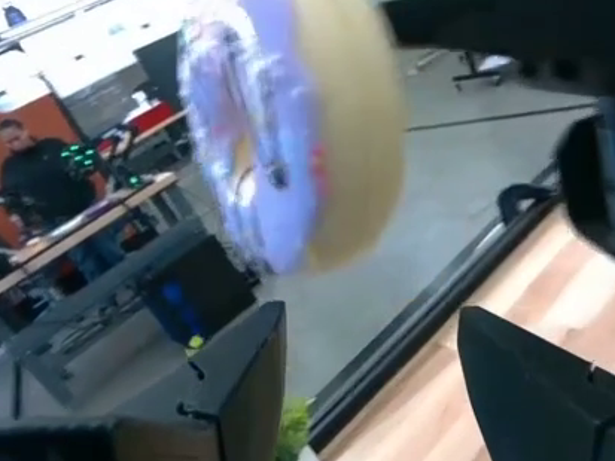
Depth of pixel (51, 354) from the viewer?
2.99 metres.
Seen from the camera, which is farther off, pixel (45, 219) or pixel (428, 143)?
Pixel (428, 143).
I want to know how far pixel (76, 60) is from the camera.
4.34 metres.
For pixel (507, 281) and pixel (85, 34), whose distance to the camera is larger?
Pixel (85, 34).
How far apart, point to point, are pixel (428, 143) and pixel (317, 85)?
3.87 metres.
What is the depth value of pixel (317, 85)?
0.09 metres.
